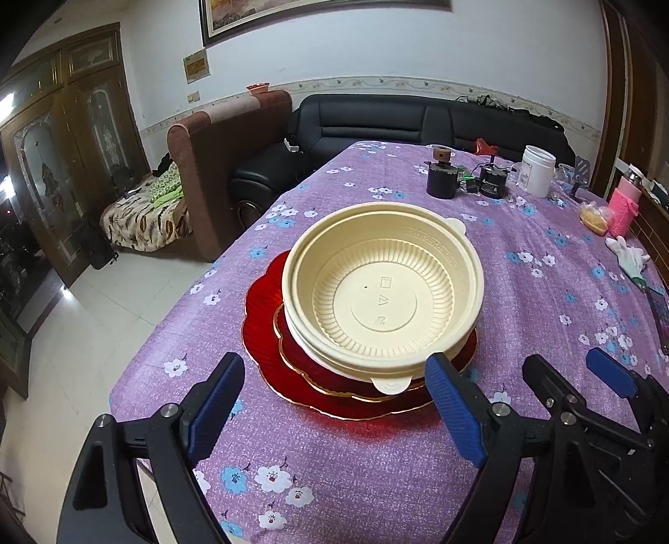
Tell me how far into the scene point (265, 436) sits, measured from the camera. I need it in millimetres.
Depth: 170 mm.
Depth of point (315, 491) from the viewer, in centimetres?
13.5 cm, roughly.
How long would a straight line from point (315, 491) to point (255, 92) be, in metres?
Best guess: 1.922 m.
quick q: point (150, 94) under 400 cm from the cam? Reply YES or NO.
YES
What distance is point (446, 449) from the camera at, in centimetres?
Roughly 15.2 cm from the viewpoint.
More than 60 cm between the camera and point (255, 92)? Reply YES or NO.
YES
